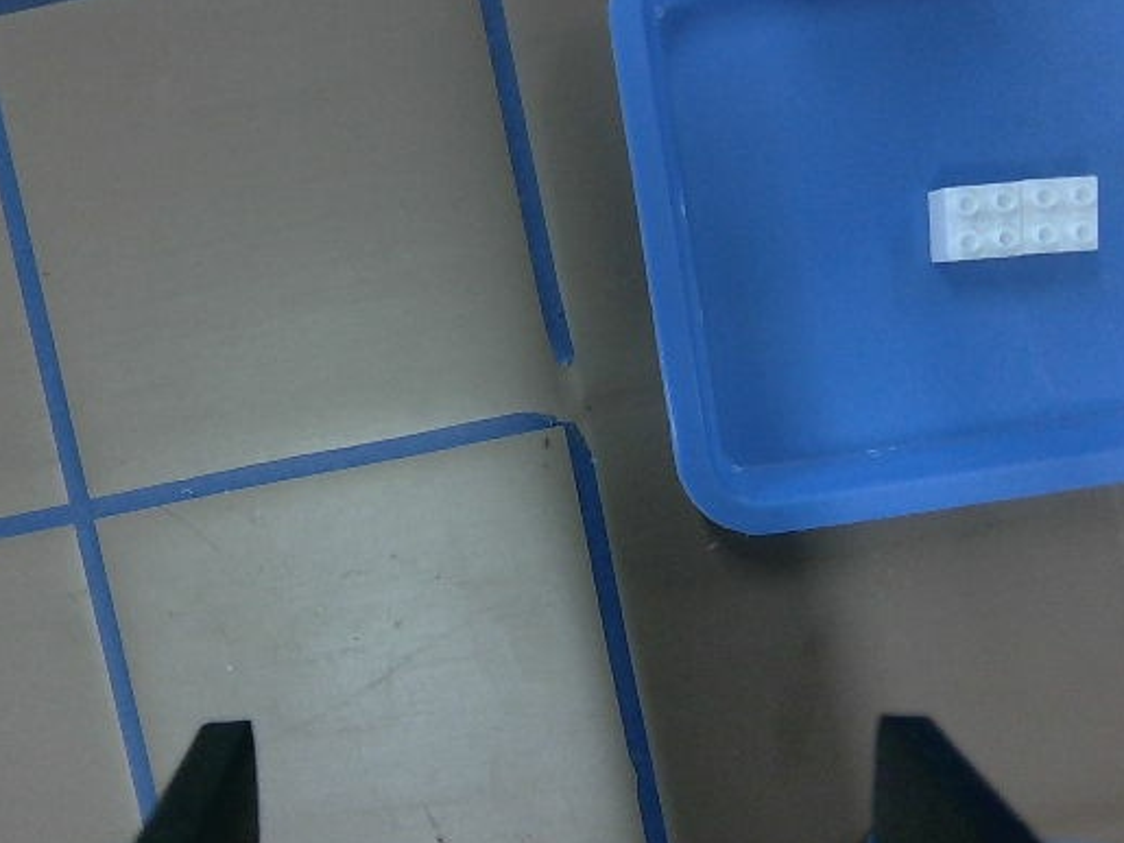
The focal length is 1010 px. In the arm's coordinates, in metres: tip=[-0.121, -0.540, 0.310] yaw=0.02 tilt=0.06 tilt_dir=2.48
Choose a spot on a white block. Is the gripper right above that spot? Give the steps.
White block: at (1018, 219)
Spot straight below the gripper: (553, 445)
Gap right in the image ≈ 0.202 m
Gap up in the image ≈ 0.100 m
Image right, in the arm's axes = (cos(yaw), sin(yaw)) = (cos(0.02), sin(0.02)) = (1.000, 0.020)
Image up, in the arm's axes = (-sin(yaw), cos(yaw)) = (-0.020, 1.000)
Move = gap right × image right + gap up × image up = 0.202 × (1.000, 0.020) + 0.100 × (-0.020, 1.000) = (0.200, 0.104) m
Target = tip + move = (-0.121, -0.540) + (0.200, 0.104) = (0.079, -0.436) m
Distance to move = √(0.200² + 0.104²) = 0.225 m
Lined up (within 0.02 m)? 0.225 ≥ 0.02, so no
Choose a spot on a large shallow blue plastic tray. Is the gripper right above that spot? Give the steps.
Large shallow blue plastic tray: at (839, 55)
Spot straight below the gripper: (553, 445)
Gap right in the image ≈ 0.130 m
Gap up in the image ≈ 0.175 m
Image right, in the arm's axes = (cos(yaw), sin(yaw)) = (cos(0.02), sin(0.02)) = (1.000, 0.020)
Image up, in the arm's axes = (-sin(yaw), cos(yaw)) = (-0.020, 1.000)
Move = gap right × image right + gap up × image up = 0.130 × (1.000, 0.020) + 0.175 × (-0.020, 1.000) = (0.127, 0.178) m
Target = tip + move = (-0.121, -0.540) + (0.127, 0.178) = (0.006, -0.362) m
Distance to move = √(0.127² + 0.178²) = 0.219 m
Lined up (within 0.02 m)? 0.219 ≥ 0.02, so no
